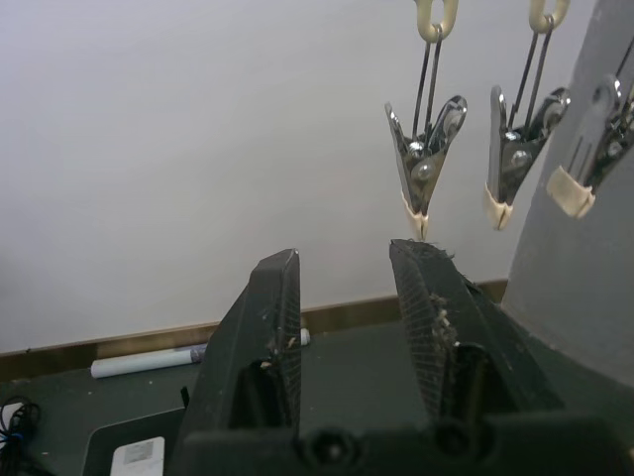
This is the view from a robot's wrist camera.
How far does the camera sit from point [119, 458]?
83.8 centimetres.
How far does the camera sit from point [495, 314]?
6.8 centimetres.
How far does the camera sit from point [480, 352]?
6.4 centimetres.
